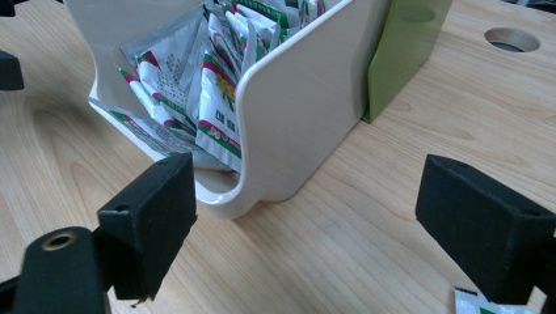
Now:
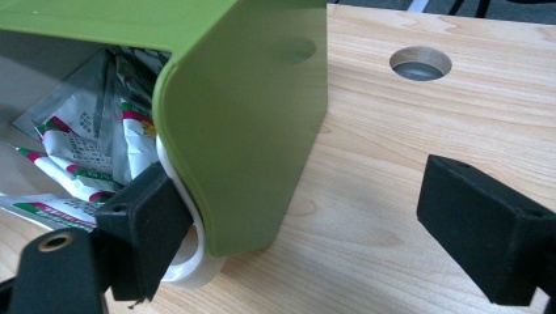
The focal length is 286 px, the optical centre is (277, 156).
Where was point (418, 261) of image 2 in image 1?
[486, 149]
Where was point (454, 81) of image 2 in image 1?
[540, 56]
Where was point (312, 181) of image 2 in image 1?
[411, 92]
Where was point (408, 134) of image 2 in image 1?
[491, 81]
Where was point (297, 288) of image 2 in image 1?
[393, 145]
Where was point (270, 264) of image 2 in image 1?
[375, 130]
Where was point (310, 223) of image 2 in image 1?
[406, 114]
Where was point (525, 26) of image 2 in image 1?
out of view
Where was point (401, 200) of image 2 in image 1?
[479, 116]
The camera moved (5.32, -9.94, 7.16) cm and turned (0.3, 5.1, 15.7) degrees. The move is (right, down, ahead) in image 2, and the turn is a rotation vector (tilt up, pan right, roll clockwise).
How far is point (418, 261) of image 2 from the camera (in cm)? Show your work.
Same point in image 1: (486, 149)
Lens distortion: small
With the camera's turn undone = (486, 149) rotated by (-0.3, -5.1, -15.7) degrees = (441, 101)
Disparity in y = 101 - 261 = -160 px
Pixels from centre = 101 - 156 = -55 px
Depth = (focal length · move down - pixels from centre · move ahead) / disparity = (286 · (-9.94) - (-55) · 7.16) / (-160) = (-2842.84 - (-393.8)) / (-160) = -2449.04 / (-160) = 15.3 cm
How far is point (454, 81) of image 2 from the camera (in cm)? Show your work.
Same point in image 1: (540, 56)
Lens distortion: small
With the camera's turn undone = (540, 56) rotated by (-0.3, -5.1, -15.7) degrees = (463, 5)
Disparity in y = 5 - 81 = -76 px
Pixels from centre = 5 - 156 = -151 px
Depth = (focal length · move down - pixels from centre · move ahead) / disparity = (286 · (-9.94) - (-151) · 7.16) / (-76) = (-2842.84 - (-1081.16)) / (-76) = -1761.68 / (-76) = 23.2 cm
